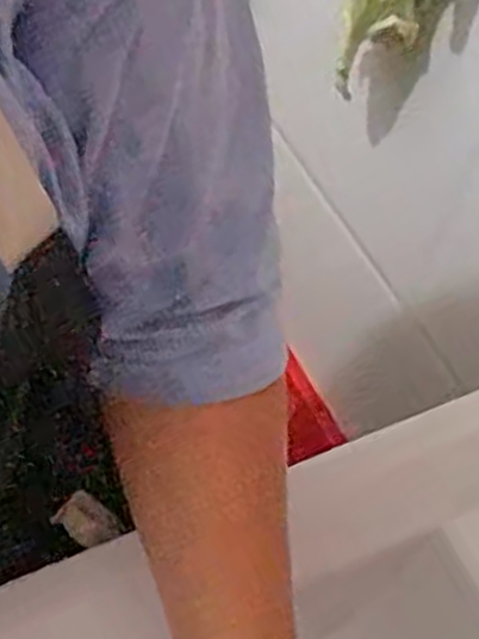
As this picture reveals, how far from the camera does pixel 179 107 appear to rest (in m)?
0.297

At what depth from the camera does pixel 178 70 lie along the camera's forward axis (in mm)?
291

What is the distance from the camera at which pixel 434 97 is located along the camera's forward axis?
72.6 centimetres

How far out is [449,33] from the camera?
0.679m

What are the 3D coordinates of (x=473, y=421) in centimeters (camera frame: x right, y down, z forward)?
(14.6, 6.6, 55.9)

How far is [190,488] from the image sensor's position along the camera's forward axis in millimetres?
358

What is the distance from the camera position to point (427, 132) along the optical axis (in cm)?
75.1

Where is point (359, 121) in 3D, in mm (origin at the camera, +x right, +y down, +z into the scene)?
(105, -176, 817)

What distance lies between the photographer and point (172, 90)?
29.1 cm

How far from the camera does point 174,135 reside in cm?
30.1

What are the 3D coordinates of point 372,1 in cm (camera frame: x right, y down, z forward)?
(9.1, -22.2, 64.7)

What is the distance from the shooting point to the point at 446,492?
1.788 feet
